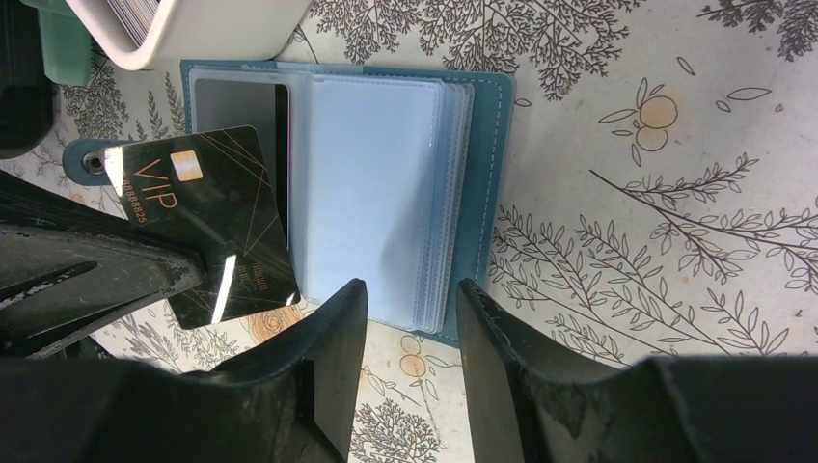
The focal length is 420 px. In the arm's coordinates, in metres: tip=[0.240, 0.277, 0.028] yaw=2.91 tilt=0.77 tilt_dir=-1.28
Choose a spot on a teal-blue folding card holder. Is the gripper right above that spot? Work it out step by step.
Teal-blue folding card holder: at (482, 193)
Where the gripper would land: (427, 276)
Error right in the image ≈ 0.019 m
Error up in the image ≈ 0.032 m
Image right, in the arm's axes = (cos(yaw), sin(yaw)) = (cos(2.91), sin(2.91)) = (-0.973, 0.230)
Image up, in the arm's axes = (-sin(yaw), cos(yaw)) = (-0.230, -0.973)
Move = error right × image right + error up × image up = 0.019 × (-0.973, 0.230) + 0.032 × (-0.230, -0.973) = (-0.026, -0.027) m
New position = tip + move = (0.240, 0.277) + (-0.026, -0.027) = (0.214, 0.250) m
Distance to move = √((-0.026)² + (-0.027)²) = 0.037 m
Lined up (within 0.02 m)? 0.037 ≥ 0.02, so no
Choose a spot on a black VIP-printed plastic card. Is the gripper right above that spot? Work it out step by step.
Black VIP-printed plastic card: at (208, 228)
Where the gripper would land: (427, 276)
Error right in the image ≈ -0.084 m
Error up in the image ≈ 0.017 m
Image right, in the arm's axes = (cos(yaw), sin(yaw)) = (cos(2.91), sin(2.91)) = (-0.973, 0.230)
Image up, in the arm's axes = (-sin(yaw), cos(yaw)) = (-0.230, -0.973)
Move = error right × image right + error up × image up = -0.084 × (-0.973, 0.230) + 0.017 × (-0.230, -0.973) = (0.078, -0.036) m
New position = tip + move = (0.240, 0.277) + (0.078, -0.036) = (0.318, 0.241) m
Distance to move = √(0.078² + (-0.036)²) = 0.086 m
Lined up (within 0.02 m)? 0.086 ≥ 0.02, so no
